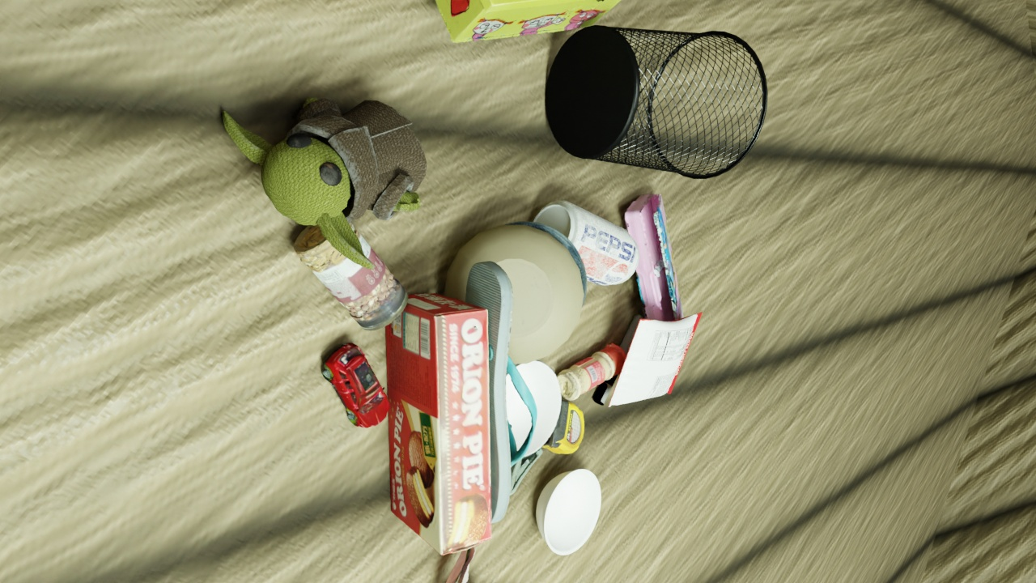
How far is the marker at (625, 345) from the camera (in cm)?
103.1
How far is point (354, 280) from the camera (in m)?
0.662
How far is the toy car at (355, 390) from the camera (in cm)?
72.4
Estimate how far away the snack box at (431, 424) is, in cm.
74.0
